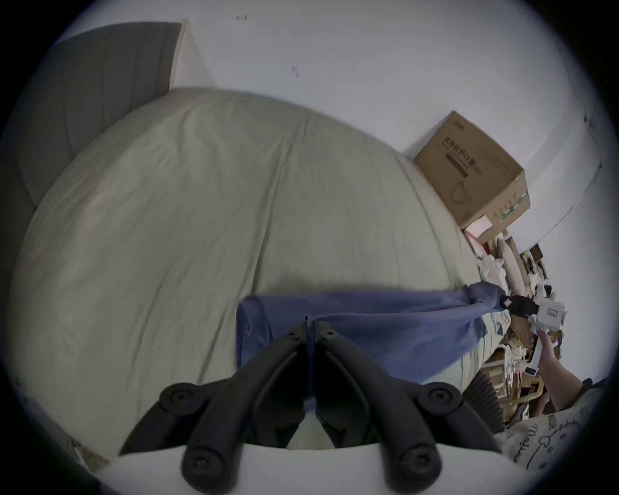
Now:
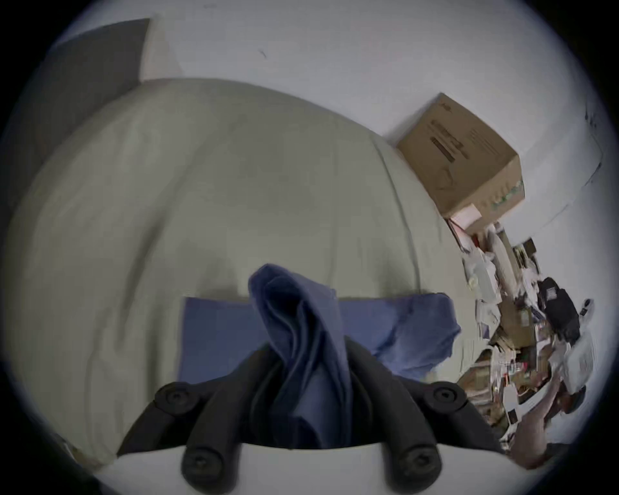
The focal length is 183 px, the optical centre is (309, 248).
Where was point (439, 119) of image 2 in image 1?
[453, 136]
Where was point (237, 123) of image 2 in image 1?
[292, 140]
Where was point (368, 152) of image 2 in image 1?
[396, 170]
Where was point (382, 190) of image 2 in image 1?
[413, 205]
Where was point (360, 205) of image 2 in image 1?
[401, 219]
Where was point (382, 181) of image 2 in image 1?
[411, 198]
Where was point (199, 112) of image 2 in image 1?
[253, 125]
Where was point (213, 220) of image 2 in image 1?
[306, 228]
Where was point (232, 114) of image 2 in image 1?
[284, 131]
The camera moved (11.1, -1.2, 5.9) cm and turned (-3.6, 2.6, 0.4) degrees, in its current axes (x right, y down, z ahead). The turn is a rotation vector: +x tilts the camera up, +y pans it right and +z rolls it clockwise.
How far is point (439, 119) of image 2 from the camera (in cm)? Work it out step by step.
Match in image 1: (453, 136)
Lens distortion: too large to triangulate
Depth by eye: about 68.0 cm
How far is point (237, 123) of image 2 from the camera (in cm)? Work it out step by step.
Match in image 1: (292, 140)
Lens distortion: too large to triangulate
Depth by eye: about 36.4 cm
